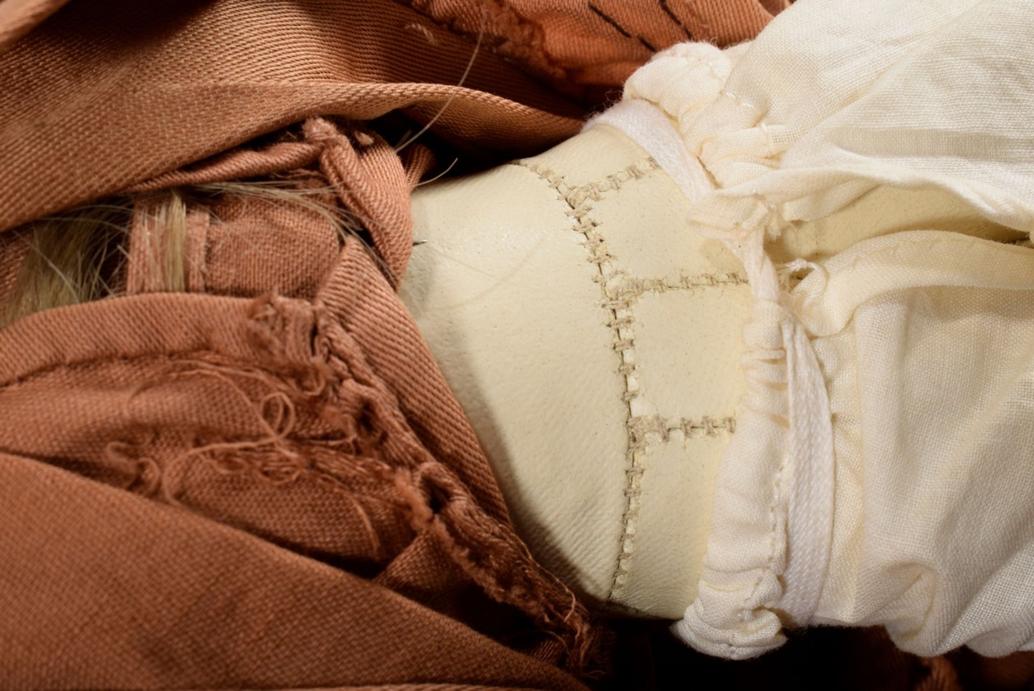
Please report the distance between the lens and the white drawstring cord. Around 8.3 cm
